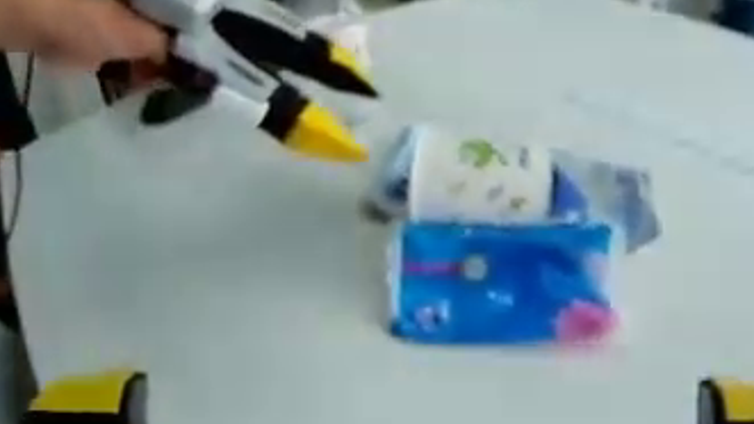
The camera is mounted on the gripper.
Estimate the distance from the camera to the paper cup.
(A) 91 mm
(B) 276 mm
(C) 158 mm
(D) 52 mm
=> (B) 276 mm
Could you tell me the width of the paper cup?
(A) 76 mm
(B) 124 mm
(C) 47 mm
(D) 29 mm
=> (C) 47 mm
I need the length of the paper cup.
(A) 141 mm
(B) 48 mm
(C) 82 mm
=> (C) 82 mm
